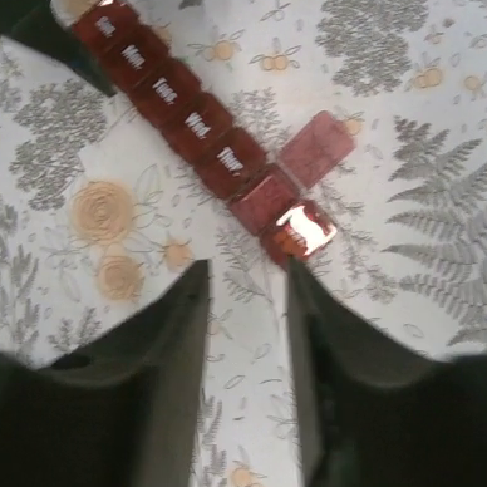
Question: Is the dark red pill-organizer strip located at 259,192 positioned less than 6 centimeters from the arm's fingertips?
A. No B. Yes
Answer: A

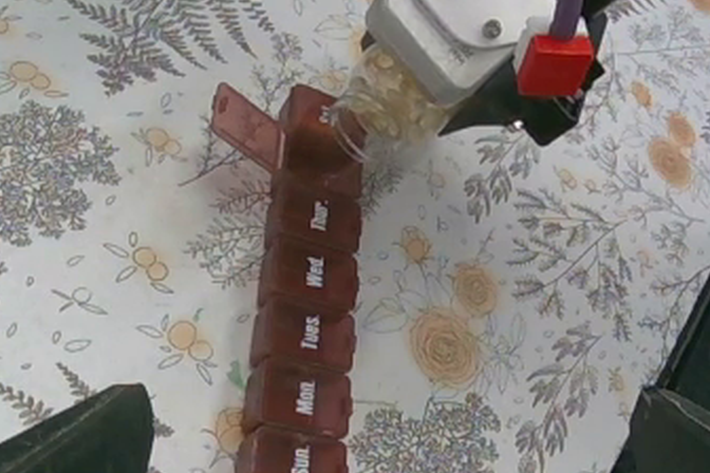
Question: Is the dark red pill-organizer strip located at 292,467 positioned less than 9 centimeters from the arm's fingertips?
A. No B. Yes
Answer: A

